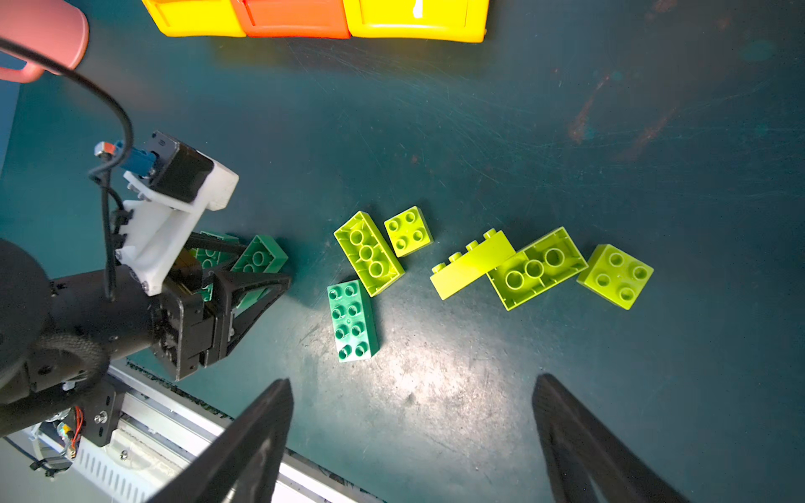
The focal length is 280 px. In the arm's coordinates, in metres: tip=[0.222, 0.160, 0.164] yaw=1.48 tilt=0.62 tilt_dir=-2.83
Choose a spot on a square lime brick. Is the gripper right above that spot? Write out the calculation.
Square lime brick: at (616, 276)
Spot straight below the gripper: (455, 324)
Gap right in the picture: about 0.116 m
Gap up in the picture: about 0.040 m
Picture right, in the arm's axes = (cos(yaw), sin(yaw)) = (cos(1.48), sin(1.48)) = (0.091, 0.996)
Picture up, in the arm's axes = (-sin(yaw), cos(yaw)) = (-0.996, 0.091)
Move = gap right * picture right + gap up * picture up = 0.116 * (0.091, 0.996) + 0.040 * (-0.996, 0.091) = (-0.029, 0.119) m
Target = tip + move = (0.222, 0.160) + (-0.029, 0.119) = (0.193, 0.279) m
Length of the move = sqrt((-0.029)^2 + 0.119^2) = 0.122 m
Lined up (within 0.02 m)? 0.122 >= 0.02, so no
